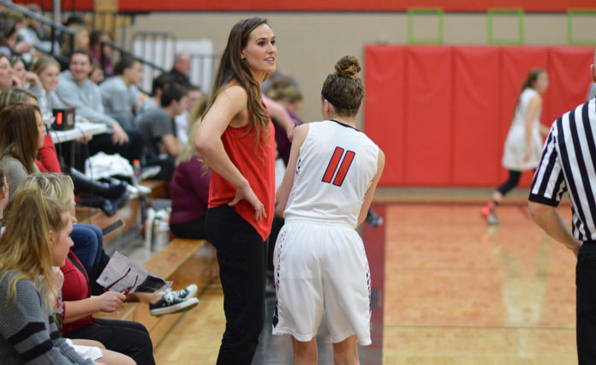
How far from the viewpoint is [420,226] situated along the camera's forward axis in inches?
590

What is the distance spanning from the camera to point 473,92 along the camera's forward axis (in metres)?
19.8

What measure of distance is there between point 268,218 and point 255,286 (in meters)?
0.27

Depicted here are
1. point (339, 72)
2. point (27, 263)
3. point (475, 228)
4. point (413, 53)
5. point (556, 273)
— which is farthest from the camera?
point (413, 53)

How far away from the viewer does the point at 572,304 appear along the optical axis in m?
9.12

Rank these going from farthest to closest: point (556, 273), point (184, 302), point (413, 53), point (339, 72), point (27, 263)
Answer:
point (413, 53) → point (556, 273) → point (184, 302) → point (339, 72) → point (27, 263)

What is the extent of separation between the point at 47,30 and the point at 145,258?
8947 mm

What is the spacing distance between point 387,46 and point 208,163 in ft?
50.5

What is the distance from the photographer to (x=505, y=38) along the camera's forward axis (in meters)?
20.4

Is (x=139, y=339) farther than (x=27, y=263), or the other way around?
(x=139, y=339)

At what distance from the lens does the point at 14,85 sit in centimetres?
916

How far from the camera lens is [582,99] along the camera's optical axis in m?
19.7

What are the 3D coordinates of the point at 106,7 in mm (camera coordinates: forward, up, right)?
(20922, 2487, -2718)

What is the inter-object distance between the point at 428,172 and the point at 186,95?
7.05m

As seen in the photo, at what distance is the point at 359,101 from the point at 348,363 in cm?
90

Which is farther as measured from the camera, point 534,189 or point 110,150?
point 110,150

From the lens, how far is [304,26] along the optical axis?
2092 centimetres

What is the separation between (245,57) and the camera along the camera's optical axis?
197 inches

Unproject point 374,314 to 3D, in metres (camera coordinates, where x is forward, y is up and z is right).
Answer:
(8.71, -0.78, 0.45)

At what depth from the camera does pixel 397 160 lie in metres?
20.1

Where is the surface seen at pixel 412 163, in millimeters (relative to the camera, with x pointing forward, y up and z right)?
(20125, 263, 1562)

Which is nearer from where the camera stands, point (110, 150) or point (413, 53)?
point (110, 150)

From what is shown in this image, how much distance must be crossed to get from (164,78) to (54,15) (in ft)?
6.31
